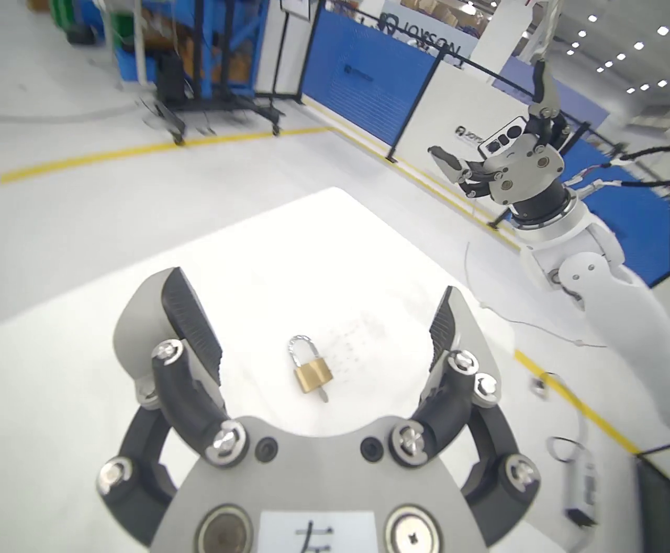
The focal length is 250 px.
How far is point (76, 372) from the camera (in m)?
0.250
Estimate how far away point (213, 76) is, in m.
2.176
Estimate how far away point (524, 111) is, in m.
2.054
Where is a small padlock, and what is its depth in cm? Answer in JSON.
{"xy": [315, 373], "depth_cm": 33.6}
